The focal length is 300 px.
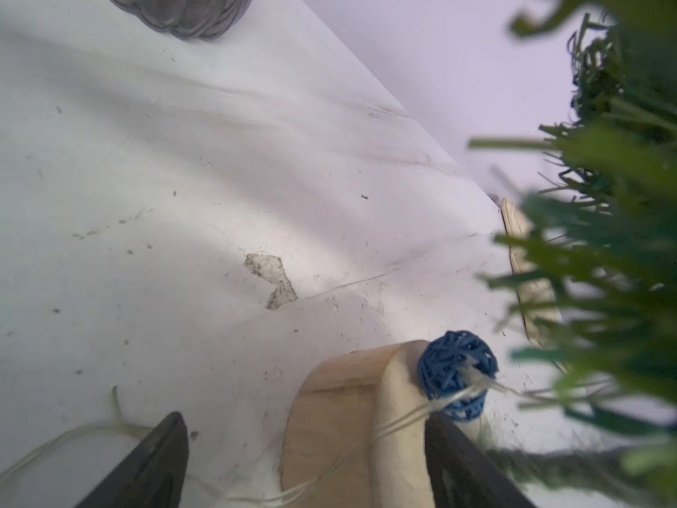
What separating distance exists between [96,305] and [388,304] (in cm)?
17.3

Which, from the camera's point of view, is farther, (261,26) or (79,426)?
(261,26)

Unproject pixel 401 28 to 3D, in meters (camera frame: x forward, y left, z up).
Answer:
(0.345, -0.067, 0.232)

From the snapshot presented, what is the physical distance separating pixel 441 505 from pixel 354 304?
113mm

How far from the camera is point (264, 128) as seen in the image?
0.626 ft

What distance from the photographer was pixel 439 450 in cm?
9.2

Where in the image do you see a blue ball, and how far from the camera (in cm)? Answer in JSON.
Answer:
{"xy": [457, 374], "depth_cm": 11.3}

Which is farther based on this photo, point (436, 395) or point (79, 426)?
point (436, 395)

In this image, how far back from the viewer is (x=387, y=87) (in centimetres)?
39.6

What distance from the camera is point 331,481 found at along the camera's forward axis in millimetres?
108

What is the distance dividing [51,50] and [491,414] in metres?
0.36

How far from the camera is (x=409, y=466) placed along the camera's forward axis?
10.8 cm

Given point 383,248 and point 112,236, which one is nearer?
point 112,236

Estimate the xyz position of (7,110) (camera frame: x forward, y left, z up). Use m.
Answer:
(0.097, 0.117, 0.048)

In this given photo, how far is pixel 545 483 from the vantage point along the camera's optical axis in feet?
0.33

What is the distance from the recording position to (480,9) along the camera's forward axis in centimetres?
33.3

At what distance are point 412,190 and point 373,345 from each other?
0.583 ft

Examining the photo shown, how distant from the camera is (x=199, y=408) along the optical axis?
110 millimetres
